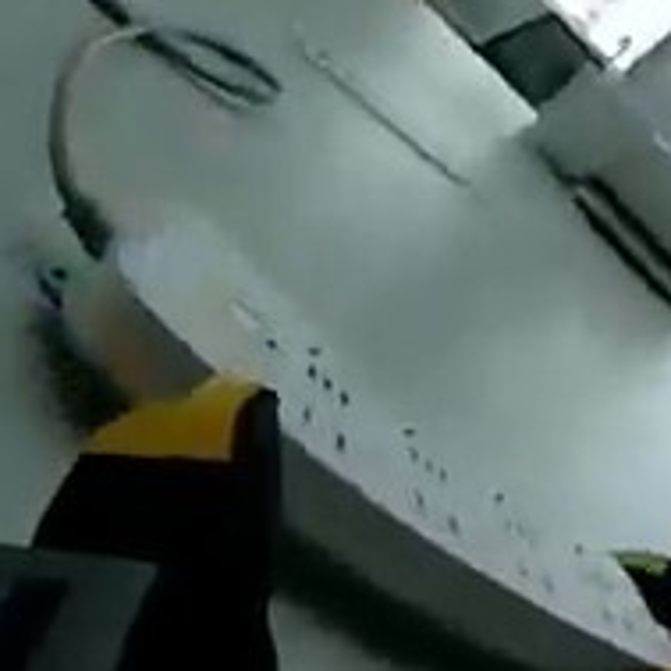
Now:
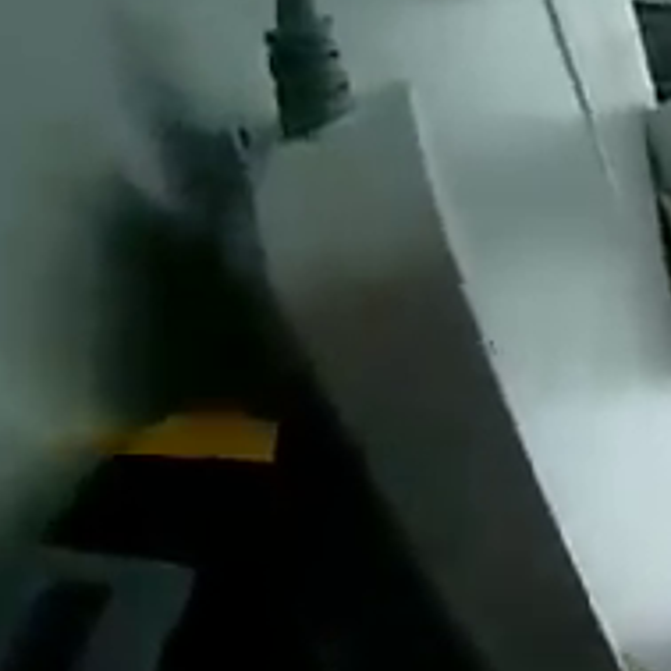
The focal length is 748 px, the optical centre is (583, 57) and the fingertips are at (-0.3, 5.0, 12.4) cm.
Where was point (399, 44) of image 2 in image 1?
[185, 199]
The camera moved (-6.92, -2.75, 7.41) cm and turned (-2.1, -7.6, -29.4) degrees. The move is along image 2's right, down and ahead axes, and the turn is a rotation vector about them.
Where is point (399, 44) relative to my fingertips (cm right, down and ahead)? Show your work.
In image 1: (185, 199)
Lens distortion: too large to triangulate
Depth by eye: about 22.4 cm
Right of the camera = (x - centre x) * depth / focal length = (399 - 583) * 22.4 / 748 = -5.5 cm
Down from the camera = (y - centre y) * depth / focal length = (44 - 57) * 22.4 / 748 = -0.4 cm
Offset = (right, down, depth) - fingertips = (-5.5, -0.4, 22.4) - (-0.3, 5.0, 12.4) = (-5.2, -5.4, 10.0) cm
Would closing now pinch that exact spot? no
